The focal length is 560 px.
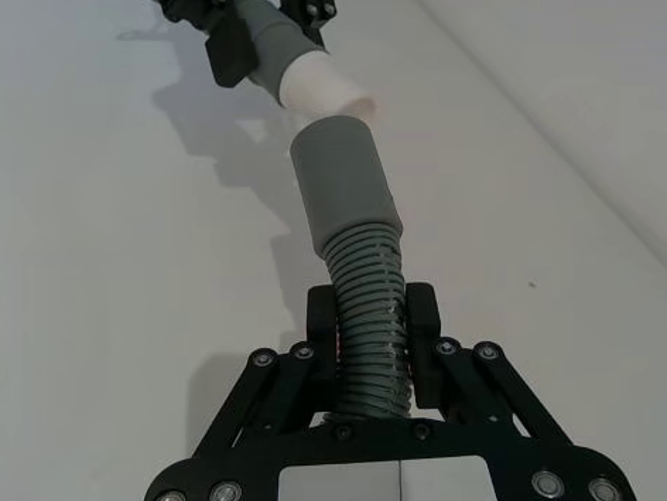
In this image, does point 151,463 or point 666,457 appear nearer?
point 151,463

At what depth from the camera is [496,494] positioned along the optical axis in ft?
0.336

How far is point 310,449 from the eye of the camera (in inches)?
4.44

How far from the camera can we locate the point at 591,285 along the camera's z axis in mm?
358

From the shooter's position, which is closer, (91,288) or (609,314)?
(91,288)

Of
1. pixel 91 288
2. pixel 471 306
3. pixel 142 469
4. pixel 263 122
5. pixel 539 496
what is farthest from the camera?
pixel 263 122

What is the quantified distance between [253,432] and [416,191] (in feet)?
0.859

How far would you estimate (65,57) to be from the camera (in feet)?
1.178

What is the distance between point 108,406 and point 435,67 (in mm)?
382

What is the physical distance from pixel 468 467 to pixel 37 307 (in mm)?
213

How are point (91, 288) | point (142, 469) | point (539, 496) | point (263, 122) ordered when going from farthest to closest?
point (263, 122)
point (91, 288)
point (142, 469)
point (539, 496)

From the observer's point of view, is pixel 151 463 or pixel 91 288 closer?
pixel 151 463

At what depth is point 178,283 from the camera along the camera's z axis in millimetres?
277

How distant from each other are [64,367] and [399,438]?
176 mm

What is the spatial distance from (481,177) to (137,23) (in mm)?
272

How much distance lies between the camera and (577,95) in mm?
480

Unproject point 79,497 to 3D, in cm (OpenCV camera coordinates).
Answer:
(-9.3, 9.0, 20.6)

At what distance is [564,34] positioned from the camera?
47.8 centimetres

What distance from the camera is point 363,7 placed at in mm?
516

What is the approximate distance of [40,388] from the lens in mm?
228

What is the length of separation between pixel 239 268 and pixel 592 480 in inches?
8.44

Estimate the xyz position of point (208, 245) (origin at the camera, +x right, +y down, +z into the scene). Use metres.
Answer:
(-0.066, -0.003, 0.296)

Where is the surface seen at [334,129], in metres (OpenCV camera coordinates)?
(0.000, -0.038, 0.176)
